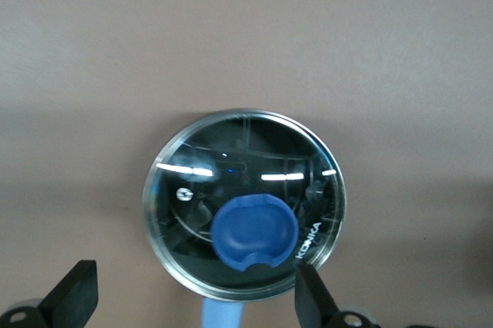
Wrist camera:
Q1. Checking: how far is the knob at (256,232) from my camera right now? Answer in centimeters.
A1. I'd estimate 24.1 cm.

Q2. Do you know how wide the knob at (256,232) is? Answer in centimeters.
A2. Approximately 6.2 cm.

